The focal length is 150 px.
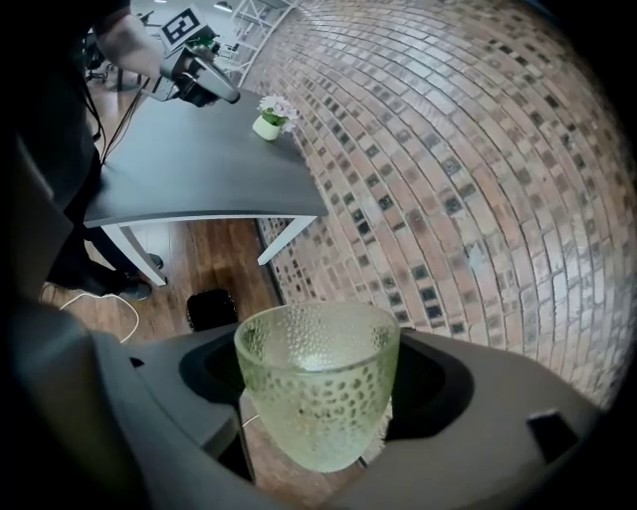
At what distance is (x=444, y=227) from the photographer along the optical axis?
14.34 inches

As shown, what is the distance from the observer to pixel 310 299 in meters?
0.85

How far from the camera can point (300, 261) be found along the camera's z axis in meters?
0.86

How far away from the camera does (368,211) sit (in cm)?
53.2

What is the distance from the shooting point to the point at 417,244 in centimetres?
42.8

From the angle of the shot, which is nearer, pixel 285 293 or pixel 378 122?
pixel 378 122

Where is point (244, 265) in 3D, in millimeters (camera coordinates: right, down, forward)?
(-571, 103, 1079)

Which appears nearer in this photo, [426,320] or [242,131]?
[426,320]

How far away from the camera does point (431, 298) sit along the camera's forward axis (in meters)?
0.41

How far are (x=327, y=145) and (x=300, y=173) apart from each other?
0.18m

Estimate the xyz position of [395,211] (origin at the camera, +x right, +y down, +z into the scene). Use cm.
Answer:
(25.9, -13.6, 46.3)

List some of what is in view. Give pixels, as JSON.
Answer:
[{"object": "pale green dimpled glass cup", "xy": [317, 393]}]

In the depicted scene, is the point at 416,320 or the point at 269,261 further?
the point at 269,261

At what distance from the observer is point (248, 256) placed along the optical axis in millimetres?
1125

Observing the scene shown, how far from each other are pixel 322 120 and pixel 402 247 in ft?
2.29

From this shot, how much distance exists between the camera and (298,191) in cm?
58.7

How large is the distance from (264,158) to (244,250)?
0.78 meters

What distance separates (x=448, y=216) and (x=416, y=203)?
105 mm
